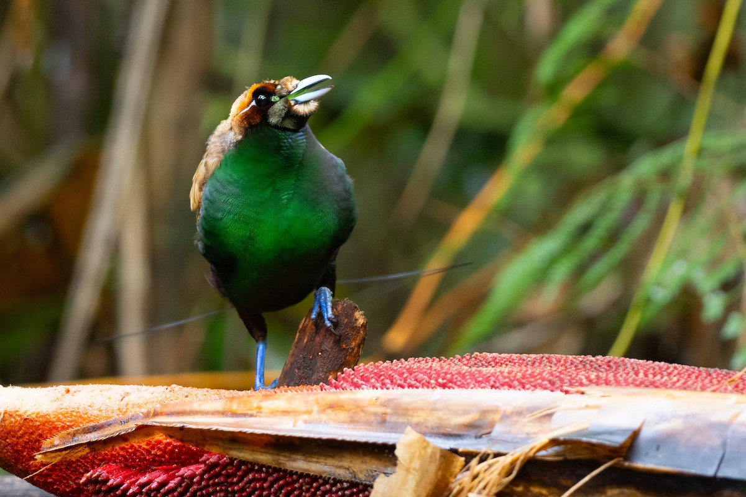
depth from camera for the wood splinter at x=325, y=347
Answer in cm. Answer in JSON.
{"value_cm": 53.0}
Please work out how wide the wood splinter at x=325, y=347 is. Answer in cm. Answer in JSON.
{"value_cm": 2.8}
